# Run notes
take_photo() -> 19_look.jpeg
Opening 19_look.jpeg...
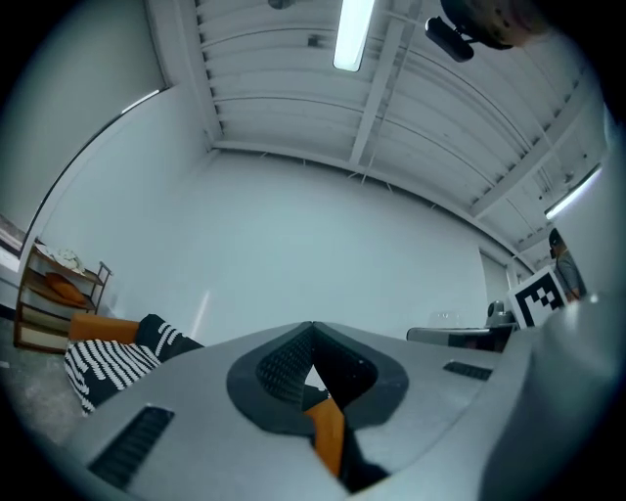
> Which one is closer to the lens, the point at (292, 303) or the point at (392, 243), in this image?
point at (292, 303)
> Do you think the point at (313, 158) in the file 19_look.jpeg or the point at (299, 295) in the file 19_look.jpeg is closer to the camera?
point at (299, 295) in the file 19_look.jpeg
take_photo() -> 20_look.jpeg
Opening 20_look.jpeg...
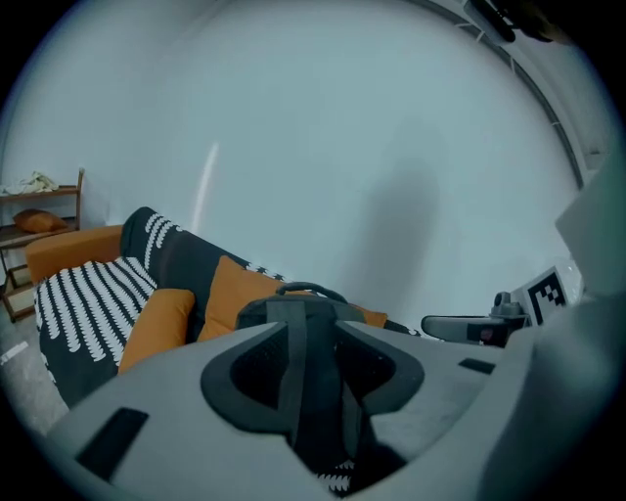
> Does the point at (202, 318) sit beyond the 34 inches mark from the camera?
nope
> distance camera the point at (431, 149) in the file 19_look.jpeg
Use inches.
46.3
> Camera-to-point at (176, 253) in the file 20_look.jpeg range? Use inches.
19.2
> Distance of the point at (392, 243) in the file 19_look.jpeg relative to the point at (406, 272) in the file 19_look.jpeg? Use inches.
12.6
